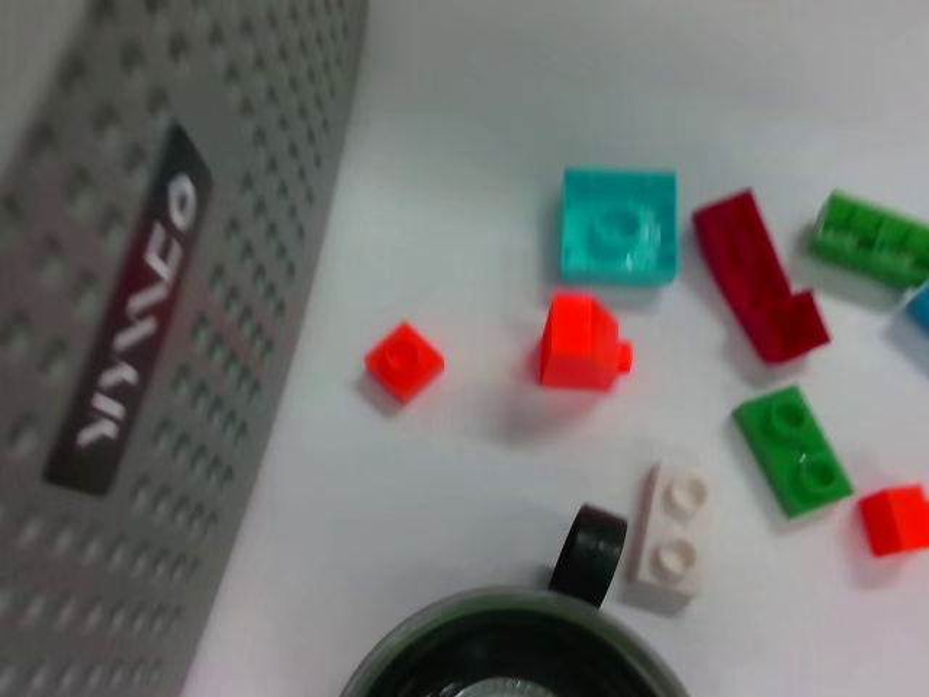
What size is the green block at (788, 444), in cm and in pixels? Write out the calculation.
Real size: about 3.0 cm
Edge pixels: (764, 397), (821, 506)
Apparent size = sqrt((821 - 764)^2 + (506 - 397)^2) = 123 px
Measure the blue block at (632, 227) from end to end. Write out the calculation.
Real size: about 3.1 cm
Edge pixels: (561, 225), (676, 229)
Apparent size = sqrt((676 - 561)^2 + (229 - 225)^2) = 115 px
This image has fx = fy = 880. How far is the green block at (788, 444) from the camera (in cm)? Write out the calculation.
Depth = focal length * real size / apparent size = 880 * 3.0 / 123 = 21.5 cm
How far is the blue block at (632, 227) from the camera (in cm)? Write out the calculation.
Depth = focal length * real size / apparent size = 880 * 3.1 / 115 = 23.7 cm
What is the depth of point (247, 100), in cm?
16.4
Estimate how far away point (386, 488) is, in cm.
22.9
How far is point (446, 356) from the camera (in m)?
0.24
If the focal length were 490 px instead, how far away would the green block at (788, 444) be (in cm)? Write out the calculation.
Depth = focal length * real size / apparent size = 490 * 3.0 / 123 = 12.0 cm
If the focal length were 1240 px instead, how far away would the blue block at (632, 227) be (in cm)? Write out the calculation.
Depth = focal length * real size / apparent size = 1240 * 3.1 / 115 = 33.4 cm
